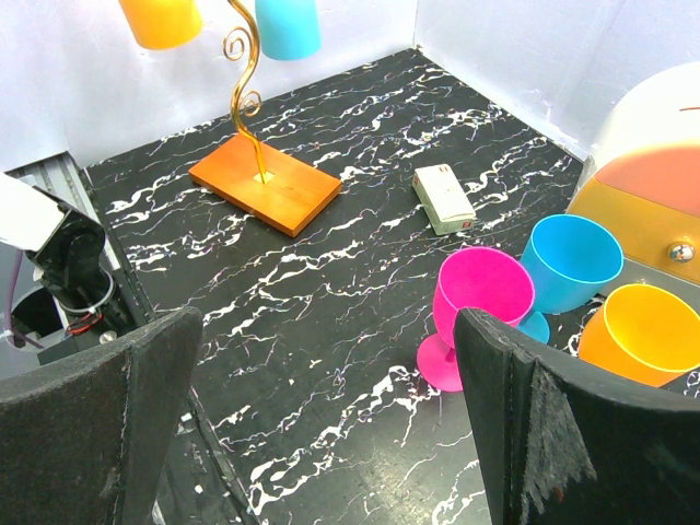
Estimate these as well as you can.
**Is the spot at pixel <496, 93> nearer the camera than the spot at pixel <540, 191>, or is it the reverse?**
the spot at pixel <540, 191>

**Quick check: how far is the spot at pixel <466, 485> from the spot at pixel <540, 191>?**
46.1 cm

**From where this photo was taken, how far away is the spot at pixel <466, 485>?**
43.1 cm

